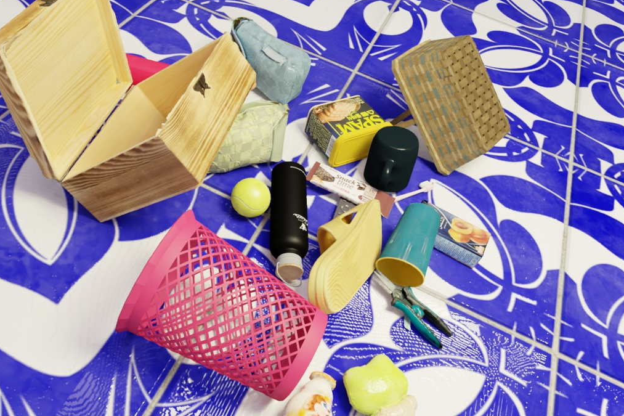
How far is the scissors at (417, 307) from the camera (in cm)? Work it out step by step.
Edge pixels: (374, 274), (440, 340)
Actual span across the view ≈ 14.3 cm
Span in pixels = √((440 − 374)² + (340 − 274)²) = 93 px
Focal length ≈ 570 px
Depth = focal length × actual span ÷ span in pixels = 570 × 14.3 ÷ 93 = 87.6 cm
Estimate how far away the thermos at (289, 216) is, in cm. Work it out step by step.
Edge pixels: (289, 161), (289, 285)
Actual span across the view ≈ 20.1 cm
Span in pixels = 285 − 161 = 124 px
Depth = focal length × actual span ÷ span in pixels = 570 × 20.1 ÷ 124 = 92.4 cm
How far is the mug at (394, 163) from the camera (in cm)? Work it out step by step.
Edge pixels: (401, 127), (380, 190)
Actual span across the view ≈ 12.0 cm
Span in pixels = √((401 − 380)² + (190 − 127)²) = 66 px
Depth = focal length × actual span ÷ span in pixels = 570 × 12.0 ÷ 66 = 103.6 cm
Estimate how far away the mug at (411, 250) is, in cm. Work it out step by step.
Edge pixels: (421, 203), (398, 285)
Actual span across the view ≈ 13.7 cm
Span in pixels = √((421 − 398)² + (285 − 203)²) = 85 px
Depth = focal length × actual span ÷ span in pixels = 570 × 13.7 ÷ 85 = 91.9 cm
